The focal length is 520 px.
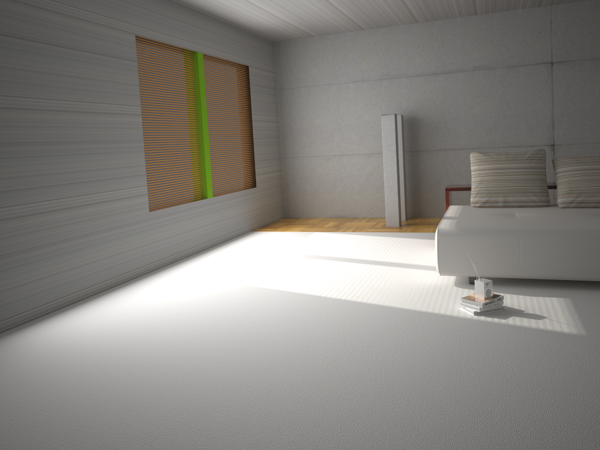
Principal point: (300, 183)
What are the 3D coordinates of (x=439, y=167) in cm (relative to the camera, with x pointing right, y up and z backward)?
(226, 26, -838)

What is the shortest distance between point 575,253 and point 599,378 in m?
1.66

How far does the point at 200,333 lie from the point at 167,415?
3.73ft

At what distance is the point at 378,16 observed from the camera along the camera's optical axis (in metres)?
7.71

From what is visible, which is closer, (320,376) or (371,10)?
(320,376)

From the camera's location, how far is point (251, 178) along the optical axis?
28.6 ft

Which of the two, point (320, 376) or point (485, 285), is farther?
point (485, 285)

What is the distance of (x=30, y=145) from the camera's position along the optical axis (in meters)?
4.29

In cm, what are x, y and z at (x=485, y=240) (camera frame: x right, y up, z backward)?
(158, -49, -443)

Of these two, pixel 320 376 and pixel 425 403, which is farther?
pixel 320 376

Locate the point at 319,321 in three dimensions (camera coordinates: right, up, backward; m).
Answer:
(0.14, -1.03, -3.86)

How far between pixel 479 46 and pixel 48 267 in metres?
6.71

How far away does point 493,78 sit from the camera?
7981 millimetres

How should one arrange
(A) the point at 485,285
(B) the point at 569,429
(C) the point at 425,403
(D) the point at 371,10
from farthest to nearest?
(D) the point at 371,10 > (A) the point at 485,285 > (C) the point at 425,403 > (B) the point at 569,429

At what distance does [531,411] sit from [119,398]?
2114 mm

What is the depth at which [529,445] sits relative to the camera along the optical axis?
220cm

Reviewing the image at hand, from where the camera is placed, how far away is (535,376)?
9.20 feet

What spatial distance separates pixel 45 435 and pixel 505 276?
140 inches

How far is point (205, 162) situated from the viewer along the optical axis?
6.90 meters

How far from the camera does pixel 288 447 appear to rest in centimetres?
228

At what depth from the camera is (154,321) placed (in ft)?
13.3

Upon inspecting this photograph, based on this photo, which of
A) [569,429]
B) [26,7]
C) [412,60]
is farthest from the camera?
[412,60]

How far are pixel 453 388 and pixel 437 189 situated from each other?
19.6ft
